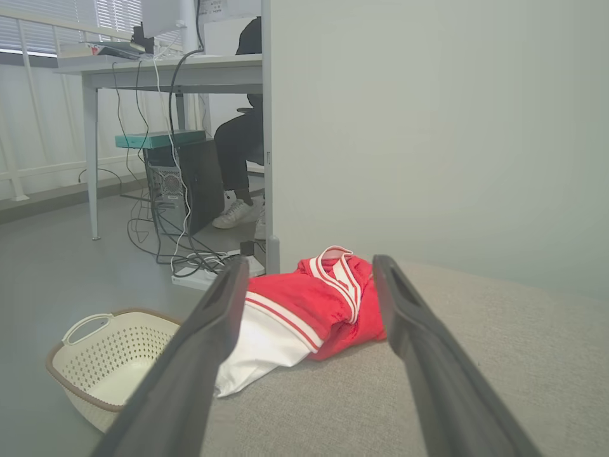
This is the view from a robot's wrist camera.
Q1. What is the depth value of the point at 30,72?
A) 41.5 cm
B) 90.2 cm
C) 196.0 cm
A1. C) 196.0 cm

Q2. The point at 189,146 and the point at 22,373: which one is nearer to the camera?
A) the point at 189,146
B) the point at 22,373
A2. B) the point at 22,373

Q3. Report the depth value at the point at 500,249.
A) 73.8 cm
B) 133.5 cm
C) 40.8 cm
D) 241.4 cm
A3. A) 73.8 cm

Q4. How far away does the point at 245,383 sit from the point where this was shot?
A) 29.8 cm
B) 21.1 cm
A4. A) 29.8 cm

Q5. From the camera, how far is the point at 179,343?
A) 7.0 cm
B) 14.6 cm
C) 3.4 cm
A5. A) 7.0 cm

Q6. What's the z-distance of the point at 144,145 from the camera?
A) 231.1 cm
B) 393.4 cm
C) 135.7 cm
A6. C) 135.7 cm

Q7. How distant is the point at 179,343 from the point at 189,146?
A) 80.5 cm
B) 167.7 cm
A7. B) 167.7 cm

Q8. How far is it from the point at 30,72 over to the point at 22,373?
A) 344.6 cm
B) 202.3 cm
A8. B) 202.3 cm

